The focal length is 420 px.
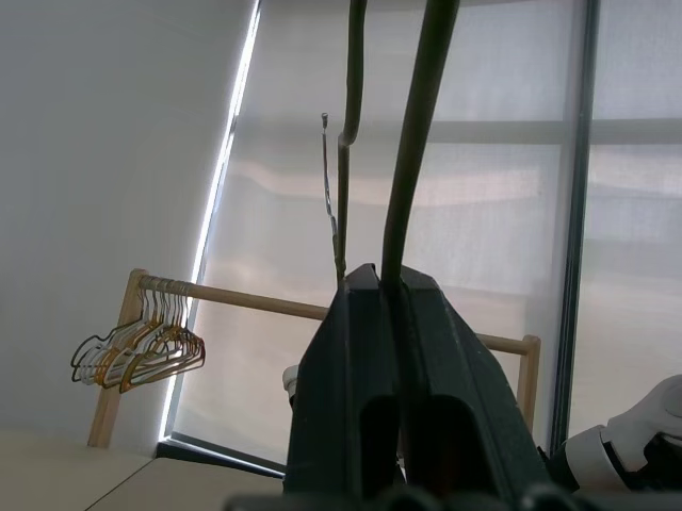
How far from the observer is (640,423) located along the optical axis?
0.30 metres

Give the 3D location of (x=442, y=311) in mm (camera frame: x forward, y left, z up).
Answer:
(73, -17, -9)

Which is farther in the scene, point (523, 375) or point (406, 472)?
point (523, 375)

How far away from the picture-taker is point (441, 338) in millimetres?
68

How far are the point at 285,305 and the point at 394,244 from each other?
761mm

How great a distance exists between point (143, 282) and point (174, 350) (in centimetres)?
15.3

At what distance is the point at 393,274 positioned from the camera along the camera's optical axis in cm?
8.0

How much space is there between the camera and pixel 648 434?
28.7 cm

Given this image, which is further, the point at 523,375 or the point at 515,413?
the point at 523,375

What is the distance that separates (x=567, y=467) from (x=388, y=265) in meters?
0.35

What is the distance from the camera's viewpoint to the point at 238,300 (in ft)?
2.75

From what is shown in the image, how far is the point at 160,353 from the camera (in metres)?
0.82

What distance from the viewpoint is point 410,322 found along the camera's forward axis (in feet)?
0.23

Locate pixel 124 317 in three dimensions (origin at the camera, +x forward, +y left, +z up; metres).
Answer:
(0.829, 0.433, -0.119)

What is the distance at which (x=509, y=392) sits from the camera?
0.07 metres
